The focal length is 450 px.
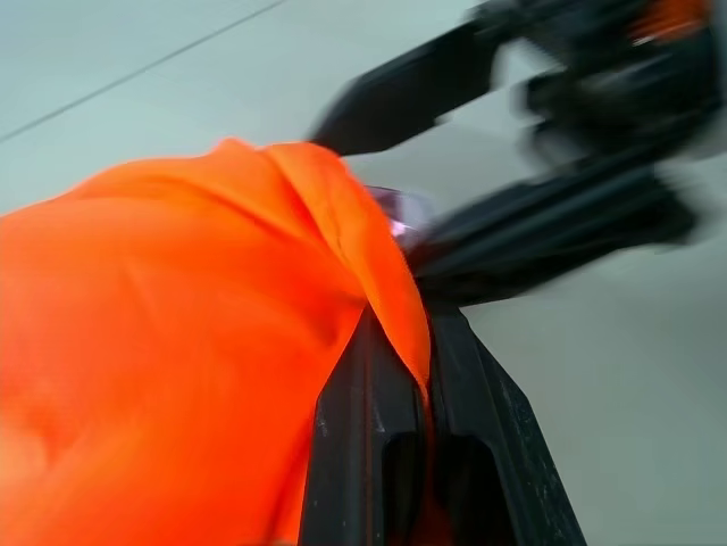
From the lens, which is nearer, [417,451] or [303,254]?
[417,451]

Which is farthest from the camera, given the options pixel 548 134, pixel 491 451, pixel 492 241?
pixel 548 134

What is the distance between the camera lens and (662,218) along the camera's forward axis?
0.302ft

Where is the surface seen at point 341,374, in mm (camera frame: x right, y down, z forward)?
(-3, 15, 69)

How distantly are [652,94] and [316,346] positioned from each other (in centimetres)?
9.2

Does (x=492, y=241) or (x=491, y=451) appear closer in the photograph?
(x=491, y=451)

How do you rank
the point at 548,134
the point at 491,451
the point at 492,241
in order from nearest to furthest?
the point at 491,451 < the point at 492,241 < the point at 548,134

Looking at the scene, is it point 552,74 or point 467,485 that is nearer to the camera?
point 467,485

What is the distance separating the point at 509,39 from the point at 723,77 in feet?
0.197

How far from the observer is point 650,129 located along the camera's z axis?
101 millimetres

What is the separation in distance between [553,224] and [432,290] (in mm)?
28

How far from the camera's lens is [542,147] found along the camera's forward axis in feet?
0.459

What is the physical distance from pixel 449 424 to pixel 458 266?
0.127 ft

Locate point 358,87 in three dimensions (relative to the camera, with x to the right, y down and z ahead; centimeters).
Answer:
(-0.2, -6.1, 14.5)

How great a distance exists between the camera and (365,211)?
0.296 ft

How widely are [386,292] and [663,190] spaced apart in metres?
0.063

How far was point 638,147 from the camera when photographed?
9.9 centimetres

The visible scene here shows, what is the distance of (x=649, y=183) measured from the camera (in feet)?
0.300

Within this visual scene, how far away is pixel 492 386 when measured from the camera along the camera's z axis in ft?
0.218

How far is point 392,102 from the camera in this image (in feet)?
0.498

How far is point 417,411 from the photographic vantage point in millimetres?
65

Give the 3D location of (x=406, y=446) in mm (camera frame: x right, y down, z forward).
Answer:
(6, 24, 62)
